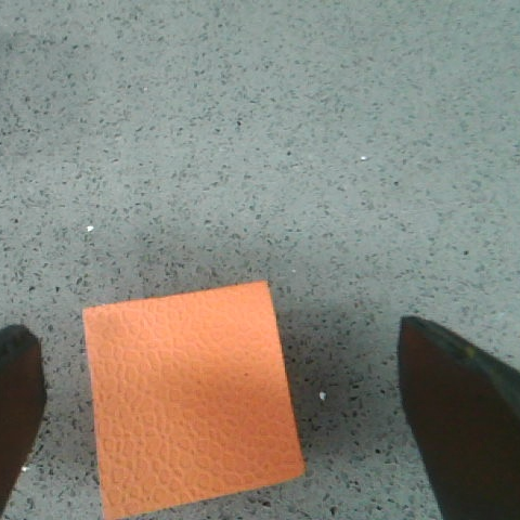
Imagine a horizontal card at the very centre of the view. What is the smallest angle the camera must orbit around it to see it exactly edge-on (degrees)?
approx. 68°

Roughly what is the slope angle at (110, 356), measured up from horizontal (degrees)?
approx. 0°

